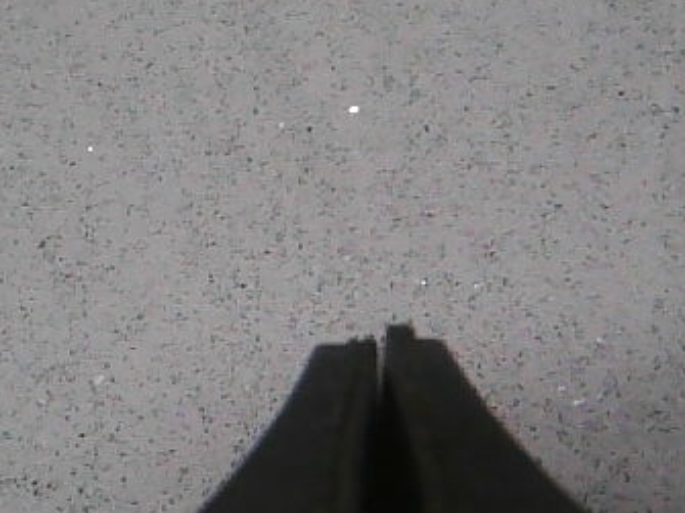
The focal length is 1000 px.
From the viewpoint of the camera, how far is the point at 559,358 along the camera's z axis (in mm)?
401

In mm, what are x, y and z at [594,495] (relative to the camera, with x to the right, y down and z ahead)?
(93, 88, 378)

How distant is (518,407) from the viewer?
1.302 feet

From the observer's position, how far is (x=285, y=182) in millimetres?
463

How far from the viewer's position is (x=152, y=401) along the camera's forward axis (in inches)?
17.12

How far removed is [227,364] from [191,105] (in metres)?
0.137

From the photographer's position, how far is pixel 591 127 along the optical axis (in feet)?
1.434

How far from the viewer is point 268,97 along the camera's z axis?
0.484 m

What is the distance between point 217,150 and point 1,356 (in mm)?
134

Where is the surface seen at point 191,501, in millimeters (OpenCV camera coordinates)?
(-60, 97, 413)

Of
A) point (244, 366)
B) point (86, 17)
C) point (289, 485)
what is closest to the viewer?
point (289, 485)

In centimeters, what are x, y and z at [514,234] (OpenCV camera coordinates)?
(7.3, -1.0, 42.6)

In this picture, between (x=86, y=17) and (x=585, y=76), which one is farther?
(x=86, y=17)

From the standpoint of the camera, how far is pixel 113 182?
0.485 metres

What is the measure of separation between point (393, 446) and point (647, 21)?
392 millimetres

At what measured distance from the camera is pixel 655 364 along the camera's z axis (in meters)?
0.390

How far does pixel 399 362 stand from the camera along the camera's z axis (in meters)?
0.114

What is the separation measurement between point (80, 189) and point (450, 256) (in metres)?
0.186

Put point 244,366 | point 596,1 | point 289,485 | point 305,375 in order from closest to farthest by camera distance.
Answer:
point 289,485 < point 305,375 < point 244,366 < point 596,1

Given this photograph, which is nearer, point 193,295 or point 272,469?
point 272,469

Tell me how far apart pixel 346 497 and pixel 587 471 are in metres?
0.314

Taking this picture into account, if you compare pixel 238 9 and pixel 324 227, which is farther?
pixel 238 9

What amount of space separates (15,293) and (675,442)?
29.6cm
